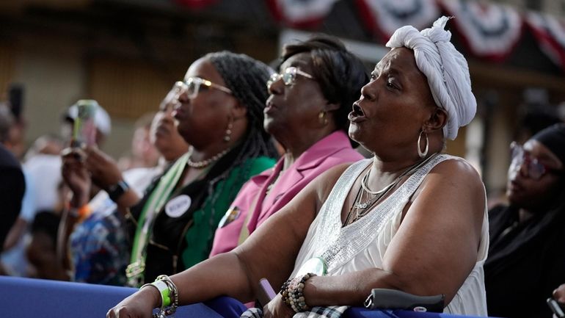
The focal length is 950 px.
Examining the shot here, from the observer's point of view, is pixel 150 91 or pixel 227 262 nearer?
pixel 227 262

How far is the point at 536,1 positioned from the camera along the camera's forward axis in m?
20.6

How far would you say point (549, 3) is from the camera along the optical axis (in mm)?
20625

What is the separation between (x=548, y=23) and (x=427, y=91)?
15.0 metres

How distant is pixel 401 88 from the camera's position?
304cm

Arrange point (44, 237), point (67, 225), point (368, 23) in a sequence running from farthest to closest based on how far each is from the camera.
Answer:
point (368, 23) > point (44, 237) > point (67, 225)

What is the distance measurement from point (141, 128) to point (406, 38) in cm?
488

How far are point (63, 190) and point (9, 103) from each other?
979mm

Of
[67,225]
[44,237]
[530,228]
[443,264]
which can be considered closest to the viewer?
[443,264]

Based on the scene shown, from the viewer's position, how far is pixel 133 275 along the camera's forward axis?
4.68m

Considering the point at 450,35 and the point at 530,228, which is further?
the point at 530,228

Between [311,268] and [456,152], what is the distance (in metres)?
15.4

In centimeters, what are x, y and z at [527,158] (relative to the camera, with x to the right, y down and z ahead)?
(117, 0, 457)

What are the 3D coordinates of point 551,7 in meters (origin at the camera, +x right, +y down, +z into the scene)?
(5.82, -3.27, 20.64)

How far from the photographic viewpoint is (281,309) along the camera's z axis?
279cm

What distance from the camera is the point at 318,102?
4129 mm

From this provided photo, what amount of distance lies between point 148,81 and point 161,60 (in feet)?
1.49

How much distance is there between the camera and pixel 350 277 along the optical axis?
2.74 metres

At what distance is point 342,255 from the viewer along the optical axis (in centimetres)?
296

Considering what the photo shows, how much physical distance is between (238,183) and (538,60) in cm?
1341

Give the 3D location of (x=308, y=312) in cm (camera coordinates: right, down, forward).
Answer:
(8, 44, 275)

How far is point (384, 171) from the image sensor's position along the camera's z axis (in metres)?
3.13
